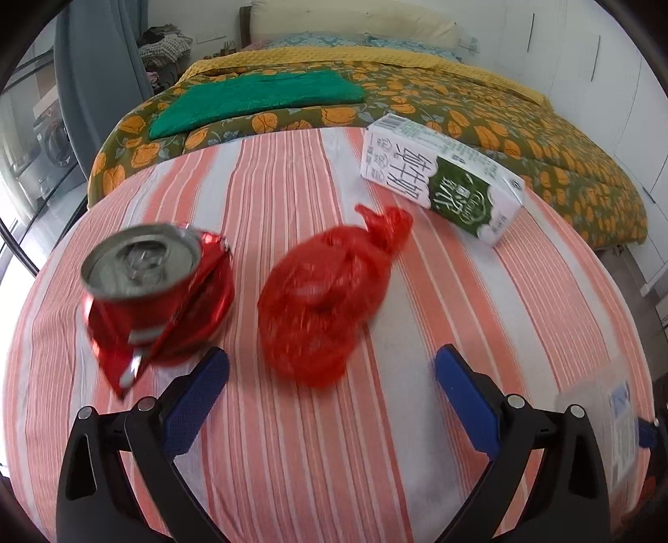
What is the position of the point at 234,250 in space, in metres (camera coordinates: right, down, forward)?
(-0.061, -0.018, 0.149)

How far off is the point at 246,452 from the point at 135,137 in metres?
0.436

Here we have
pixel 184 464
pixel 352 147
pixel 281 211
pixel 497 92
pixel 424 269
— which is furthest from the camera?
pixel 497 92

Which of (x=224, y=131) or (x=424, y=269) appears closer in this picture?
(x=424, y=269)

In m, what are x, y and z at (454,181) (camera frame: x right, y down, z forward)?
(0.079, -0.064, 0.145)

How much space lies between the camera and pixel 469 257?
0.153 m

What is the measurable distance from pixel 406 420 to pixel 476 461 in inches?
1.72

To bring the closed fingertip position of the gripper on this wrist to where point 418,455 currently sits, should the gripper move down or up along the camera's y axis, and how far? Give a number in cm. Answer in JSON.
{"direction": "down", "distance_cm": 4.1}

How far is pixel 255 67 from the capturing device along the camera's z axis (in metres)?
0.595

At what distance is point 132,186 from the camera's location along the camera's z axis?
200 mm

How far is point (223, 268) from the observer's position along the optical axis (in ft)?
0.410

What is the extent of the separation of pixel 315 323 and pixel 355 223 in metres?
0.092

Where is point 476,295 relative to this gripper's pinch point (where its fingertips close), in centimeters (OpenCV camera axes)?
(8.6, -2.5, 0.5)

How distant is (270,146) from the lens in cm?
22.5

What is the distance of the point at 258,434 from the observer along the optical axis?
0.092 metres

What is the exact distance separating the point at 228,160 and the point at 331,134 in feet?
0.357

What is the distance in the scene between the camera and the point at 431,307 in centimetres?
13.1

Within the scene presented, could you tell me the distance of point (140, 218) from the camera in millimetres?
168

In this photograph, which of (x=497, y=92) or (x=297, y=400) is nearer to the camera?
(x=297, y=400)

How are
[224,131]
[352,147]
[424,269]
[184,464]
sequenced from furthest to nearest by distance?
[224,131] > [352,147] > [424,269] > [184,464]

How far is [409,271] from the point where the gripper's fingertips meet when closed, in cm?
6.1

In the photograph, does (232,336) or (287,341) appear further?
(232,336)

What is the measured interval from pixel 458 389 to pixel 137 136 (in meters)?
0.476

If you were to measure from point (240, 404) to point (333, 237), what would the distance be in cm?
8.8

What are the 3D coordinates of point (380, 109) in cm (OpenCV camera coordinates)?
(6.6, -23.5, 29.2)

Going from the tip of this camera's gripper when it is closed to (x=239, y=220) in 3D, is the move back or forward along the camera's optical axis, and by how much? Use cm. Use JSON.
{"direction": "forward", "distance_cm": 3.4}

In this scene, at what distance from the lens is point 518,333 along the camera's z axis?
0.120 meters
